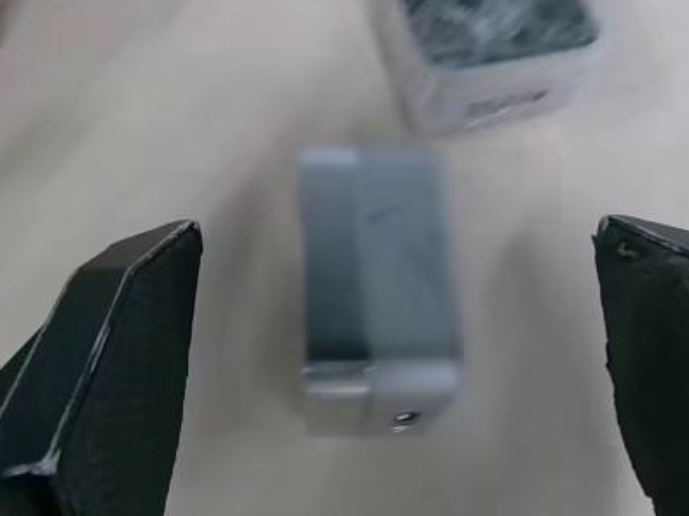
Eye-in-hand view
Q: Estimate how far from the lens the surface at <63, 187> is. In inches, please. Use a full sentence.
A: Seen from the camera, the surface at <63, 187> lies at a depth of 5.7 inches.
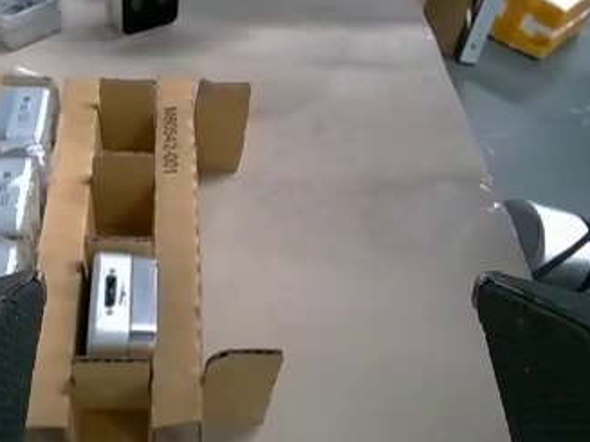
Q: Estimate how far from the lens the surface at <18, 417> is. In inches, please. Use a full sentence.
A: Seen from the camera, the surface at <18, 417> lies at a depth of 3.4 inches.
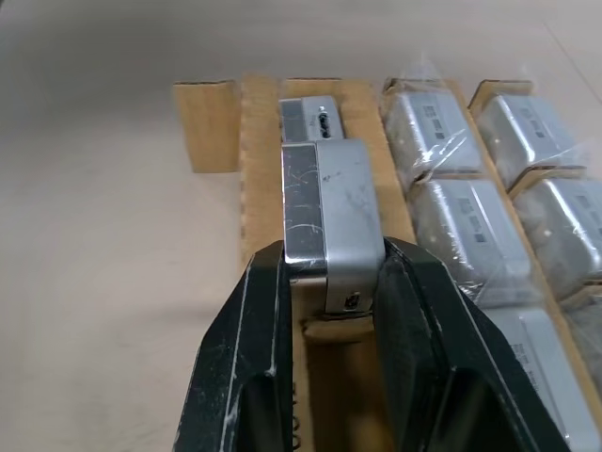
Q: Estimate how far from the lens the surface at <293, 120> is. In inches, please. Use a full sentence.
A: Seen from the camera, the surface at <293, 120> lies at a depth of 5.7 inches.
